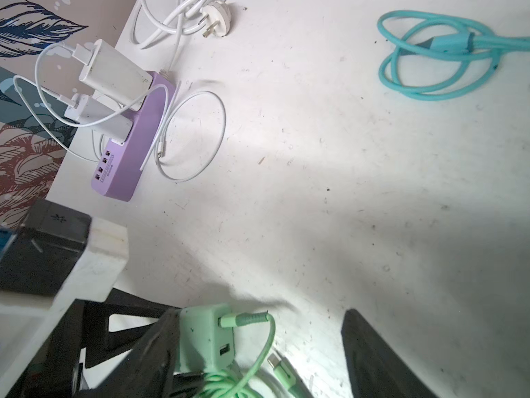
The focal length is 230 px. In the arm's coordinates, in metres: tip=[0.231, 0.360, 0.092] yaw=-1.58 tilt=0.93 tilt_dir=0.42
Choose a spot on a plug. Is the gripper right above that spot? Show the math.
Plug: pixel (204, 335)
Spot straight below the gripper: (316, 302)
Offset right in the image ≈ -0.076 m
Offset up in the image ≈ -0.022 m
Image right, in the arm's axes = (cos(yaw), sin(yaw)) = (cos(-1.58), sin(-1.58)) = (-0.009, -1.000)
Image up, in the arm's axes = (-sin(yaw), cos(yaw)) = (1.000, -0.009)
Move = offset right × image right + offset up × image up = -0.076 × (-0.009, -1.000) + (-0.022) × (1.000, -0.009) = (-0.021, 0.076) m
New position = tip + move = (0.231, 0.360) + (-0.021, 0.076) = (0.210, 0.436) m
Distance to move = √((-0.021)² + 0.076²) = 0.079 m
Lined up (within 0.02 m)? 0.079 ≥ 0.02, so no
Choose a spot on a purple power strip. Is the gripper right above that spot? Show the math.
Purple power strip: pixel (132, 146)
Spot straight below the gripper: (316, 302)
Offset right in the image ≈ -0.207 m
Offset up in the image ≈ 0.158 m
Image right, in the arm's axes = (cos(yaw), sin(yaw)) = (cos(-1.58), sin(-1.58)) = (-0.009, -1.000)
Image up, in the arm's axes = (-sin(yaw), cos(yaw)) = (1.000, -0.009)
Move = offset right × image right + offset up × image up = -0.207 × (-0.009, -1.000) + 0.158 × (1.000, -0.009) = (0.160, 0.206) m
New position = tip + move = (0.231, 0.360) + (0.160, 0.206) = (0.391, 0.566) m
Distance to move = √(0.160² + 0.206²) = 0.261 m
Lined up (within 0.02 m)? 0.261 ≥ 0.02, so no
